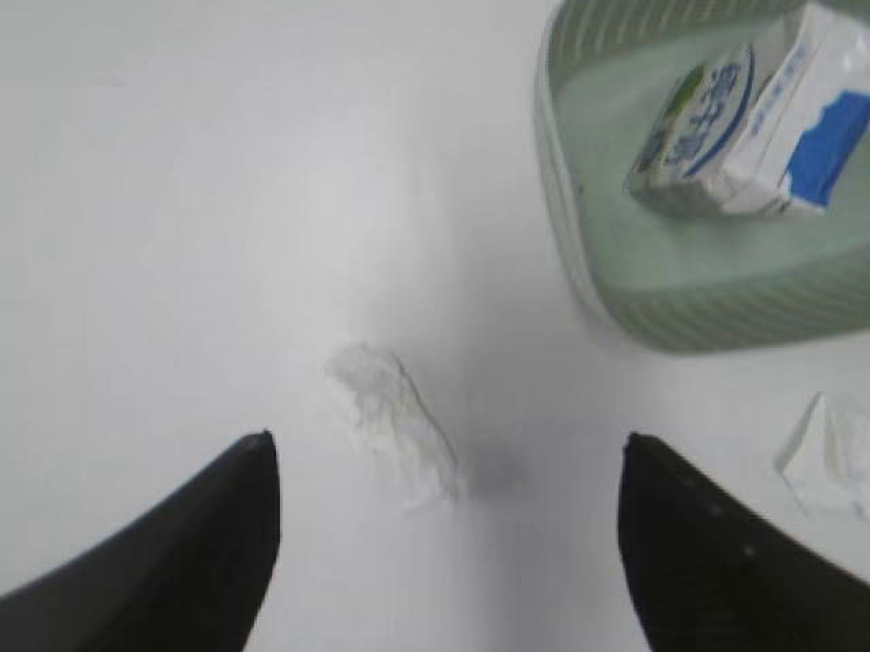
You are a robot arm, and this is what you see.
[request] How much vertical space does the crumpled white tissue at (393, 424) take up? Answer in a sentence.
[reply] In this pose, the height of the crumpled white tissue at (393, 424) is 0.030 metres.
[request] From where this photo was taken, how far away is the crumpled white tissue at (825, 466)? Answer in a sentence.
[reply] From the look of it, the crumpled white tissue at (825, 466) is 0.325 metres from the camera.
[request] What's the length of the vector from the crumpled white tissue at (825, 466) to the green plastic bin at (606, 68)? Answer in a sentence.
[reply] The distance separating the crumpled white tissue at (825, 466) and the green plastic bin at (606, 68) is roughly 0.219 metres.
